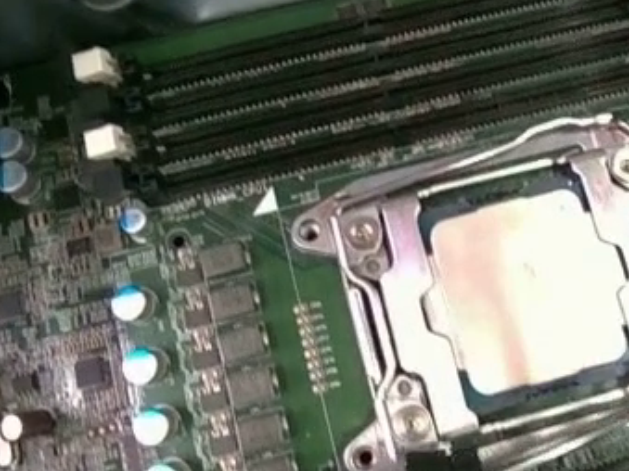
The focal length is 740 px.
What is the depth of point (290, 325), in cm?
18.0
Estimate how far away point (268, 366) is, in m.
0.175
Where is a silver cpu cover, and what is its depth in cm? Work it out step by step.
Position in the image: (518, 271)
Opposite edges: (477, 155), (549, 408)
Span in the image = √((549 − 477)² + (408 − 155)²) = 263 px
True span ≈ 6.5 cm
Depth = focal length × true span / span in the image = 740 × 6.5 / 263 = 18.3 cm
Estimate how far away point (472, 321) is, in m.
0.174
